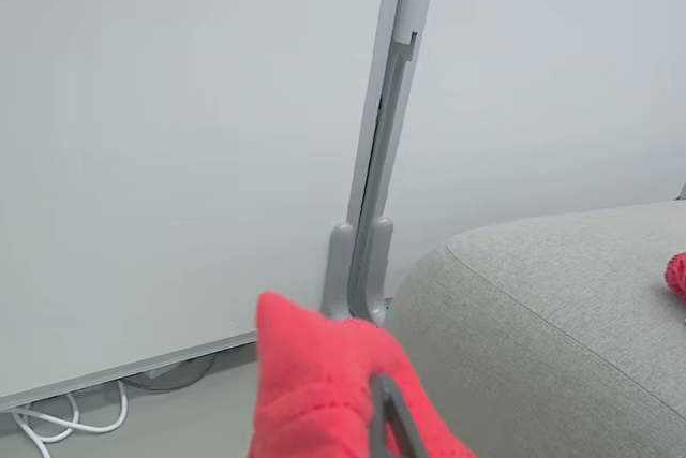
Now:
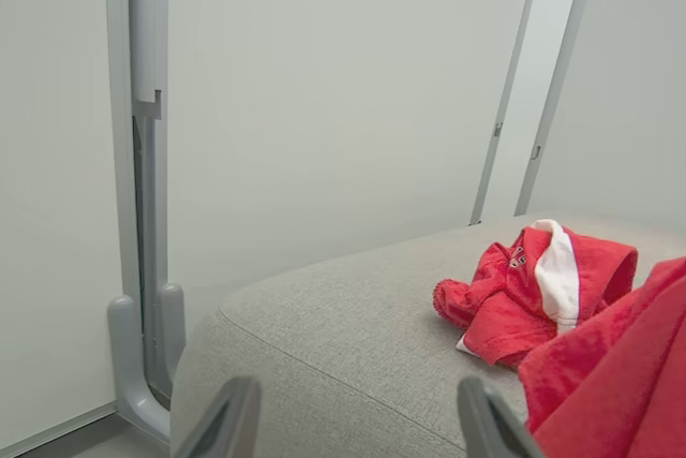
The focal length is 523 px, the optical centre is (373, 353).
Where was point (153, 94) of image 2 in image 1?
[410, 37]
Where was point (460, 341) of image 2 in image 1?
out of view
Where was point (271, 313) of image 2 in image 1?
[499, 258]
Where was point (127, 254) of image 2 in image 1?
[357, 185]
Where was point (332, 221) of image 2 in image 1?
[539, 176]
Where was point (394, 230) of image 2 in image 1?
[597, 192]
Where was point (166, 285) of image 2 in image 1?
[381, 218]
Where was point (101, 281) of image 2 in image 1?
[332, 206]
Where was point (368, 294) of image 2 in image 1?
[593, 254]
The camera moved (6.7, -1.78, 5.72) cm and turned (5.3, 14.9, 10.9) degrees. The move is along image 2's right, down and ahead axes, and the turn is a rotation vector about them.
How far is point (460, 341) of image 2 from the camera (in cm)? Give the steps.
Match in image 1: out of view, so can't triangulate
Depth ≈ 43.8 cm
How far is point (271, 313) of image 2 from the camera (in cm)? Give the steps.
Match in image 1: (499, 258)
Lens distortion: small
Without the rotation = (499, 258) rotated by (-5.3, -14.9, -10.9) degrees = (346, 300)
Parallax in x = 346 - 271 = 75 px
Pixels from centre = 346 - 373 = -27 px
Depth = (focal length * move right - pixels from centre * move ahead) / parallax = (523 * 6.7 - (-27) * 5.72) / 75 = (3504.1 - (-154.44)) / 75 = 3658.54 / 75 = 48.8 cm
